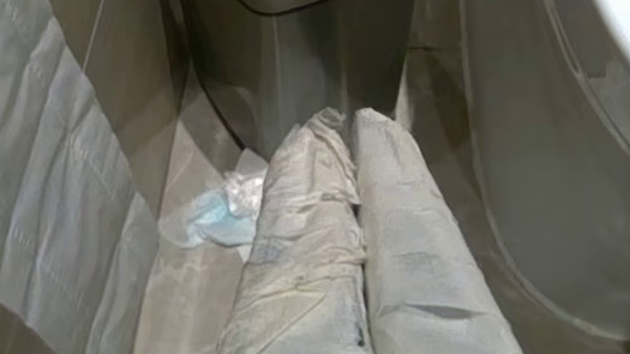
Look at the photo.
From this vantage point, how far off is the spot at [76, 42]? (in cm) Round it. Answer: About 56 cm.
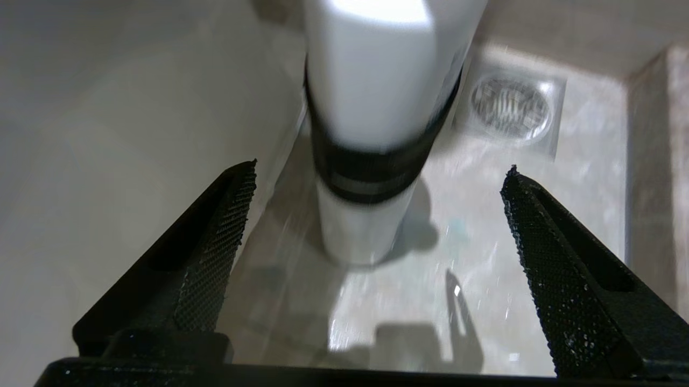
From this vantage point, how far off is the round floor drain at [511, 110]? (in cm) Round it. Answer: About 37 cm.
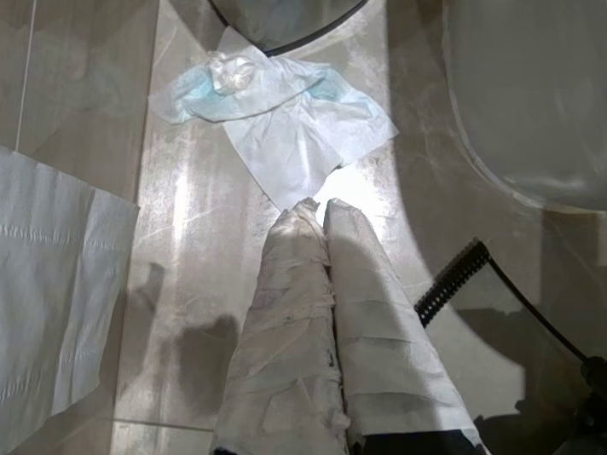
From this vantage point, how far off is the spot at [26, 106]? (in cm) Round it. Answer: About 36 cm.
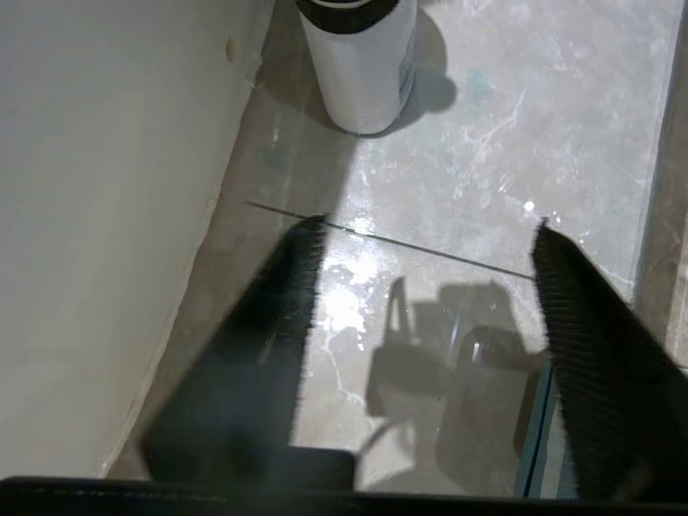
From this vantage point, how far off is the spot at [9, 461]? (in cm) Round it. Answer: About 23 cm.
